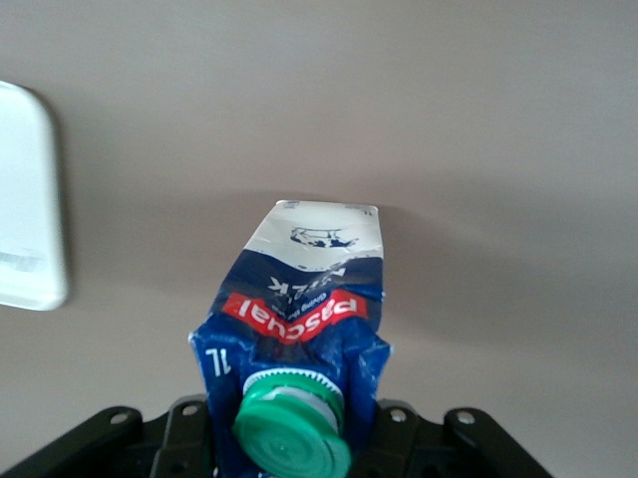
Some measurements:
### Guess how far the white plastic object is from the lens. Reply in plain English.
37.3 cm, roughly.

